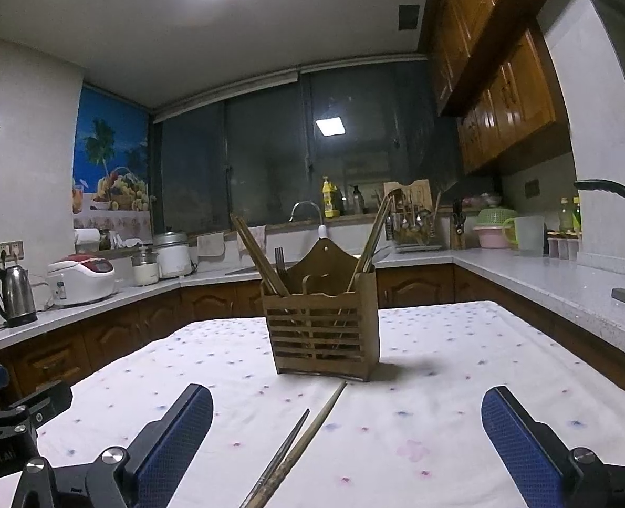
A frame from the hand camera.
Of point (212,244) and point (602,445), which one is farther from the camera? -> point (212,244)
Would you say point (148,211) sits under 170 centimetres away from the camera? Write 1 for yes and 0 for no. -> 0
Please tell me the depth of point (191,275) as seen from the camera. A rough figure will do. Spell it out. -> one hundred ninety-six centimetres
